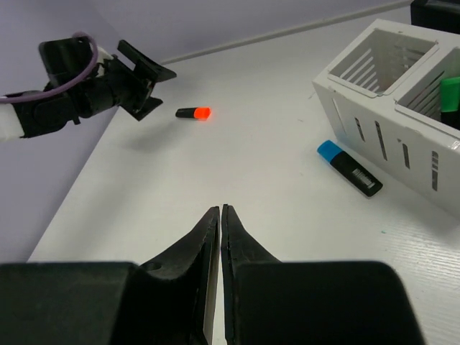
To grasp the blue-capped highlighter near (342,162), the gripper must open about 2.6 centimetres.
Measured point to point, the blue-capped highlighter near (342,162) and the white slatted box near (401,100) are 13.4 centimetres apart.
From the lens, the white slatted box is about 26.2 centimetres away.
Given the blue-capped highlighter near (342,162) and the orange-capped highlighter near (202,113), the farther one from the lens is the orange-capped highlighter.
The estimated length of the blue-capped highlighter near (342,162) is 10.2 centimetres.
